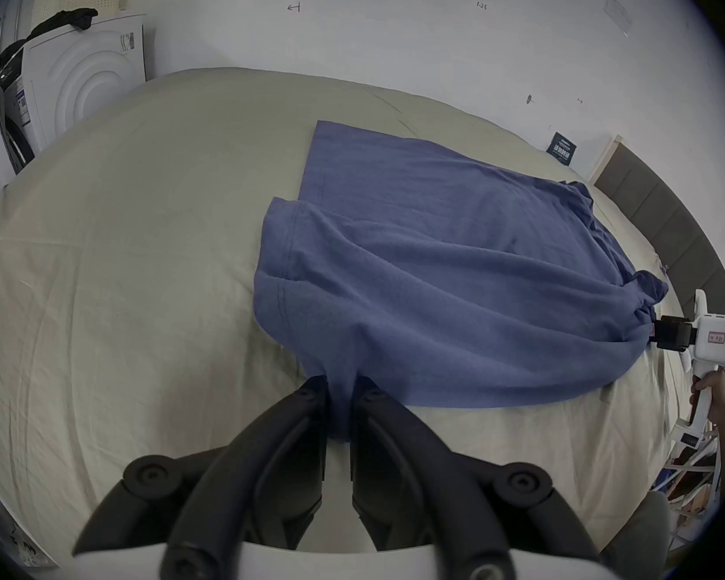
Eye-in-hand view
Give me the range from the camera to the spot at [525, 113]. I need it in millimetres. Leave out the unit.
738
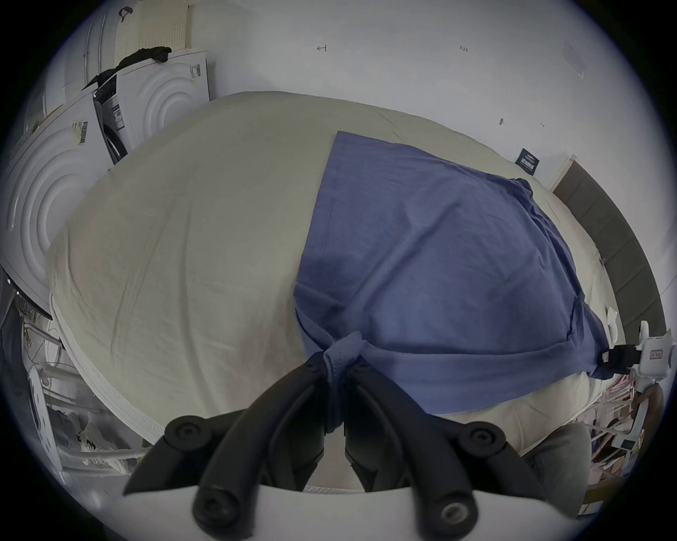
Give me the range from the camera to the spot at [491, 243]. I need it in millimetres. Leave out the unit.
235
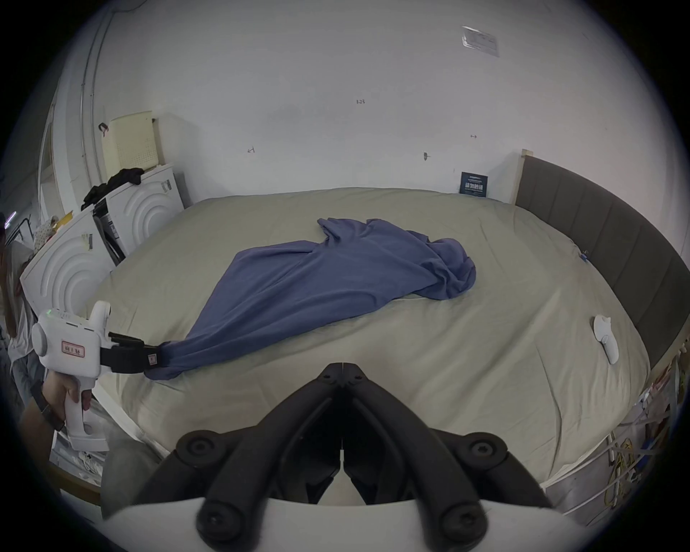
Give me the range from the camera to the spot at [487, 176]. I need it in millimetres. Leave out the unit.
893
